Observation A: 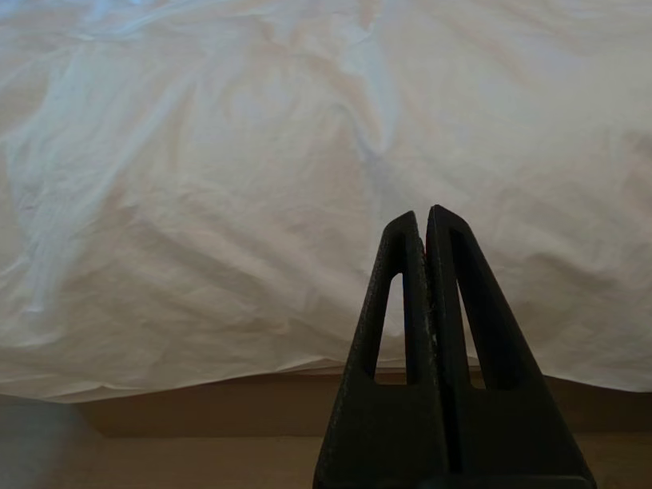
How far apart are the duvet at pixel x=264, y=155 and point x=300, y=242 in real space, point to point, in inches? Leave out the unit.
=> 3.0
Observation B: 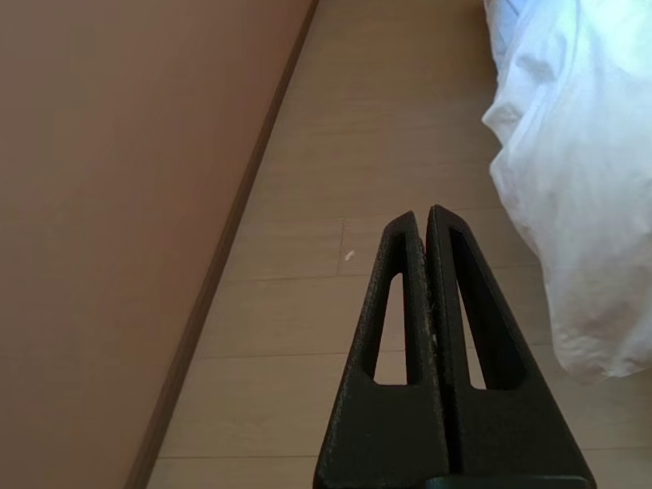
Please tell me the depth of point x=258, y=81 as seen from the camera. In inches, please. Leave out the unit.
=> 60.7
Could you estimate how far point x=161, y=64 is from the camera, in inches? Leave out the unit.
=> 39.6
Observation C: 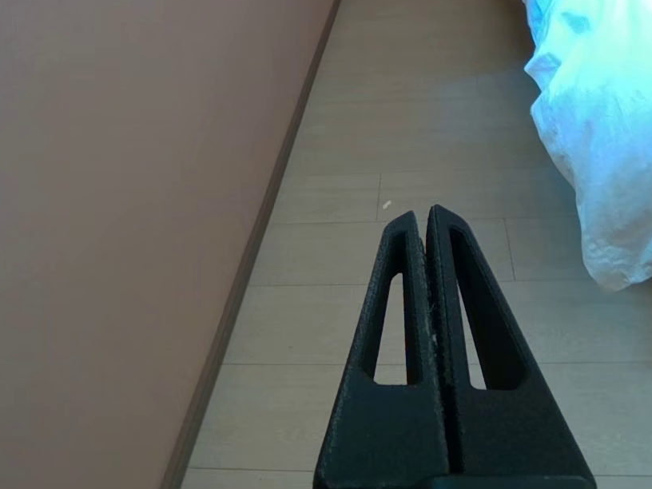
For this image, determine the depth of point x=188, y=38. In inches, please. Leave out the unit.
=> 36.0
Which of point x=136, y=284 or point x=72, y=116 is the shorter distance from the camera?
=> point x=72, y=116
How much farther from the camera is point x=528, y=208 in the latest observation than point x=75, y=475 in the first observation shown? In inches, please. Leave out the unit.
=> 11.4
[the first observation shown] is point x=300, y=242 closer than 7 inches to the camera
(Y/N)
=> N
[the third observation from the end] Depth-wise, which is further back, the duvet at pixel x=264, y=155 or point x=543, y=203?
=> duvet at pixel x=264, y=155
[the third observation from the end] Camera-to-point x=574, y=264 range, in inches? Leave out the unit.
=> 14.6
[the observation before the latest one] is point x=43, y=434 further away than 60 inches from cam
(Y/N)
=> N
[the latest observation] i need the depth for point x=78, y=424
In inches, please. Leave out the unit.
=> 24.1
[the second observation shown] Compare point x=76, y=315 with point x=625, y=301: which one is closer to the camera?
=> point x=625, y=301
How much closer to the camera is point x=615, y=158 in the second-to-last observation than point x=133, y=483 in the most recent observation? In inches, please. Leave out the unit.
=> 8.2
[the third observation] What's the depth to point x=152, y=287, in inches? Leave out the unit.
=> 30.4
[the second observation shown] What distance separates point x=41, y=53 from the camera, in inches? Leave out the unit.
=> 27.9
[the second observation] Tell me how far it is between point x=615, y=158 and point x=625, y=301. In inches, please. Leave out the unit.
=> 6.0
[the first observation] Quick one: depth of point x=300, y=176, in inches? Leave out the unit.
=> 16.5
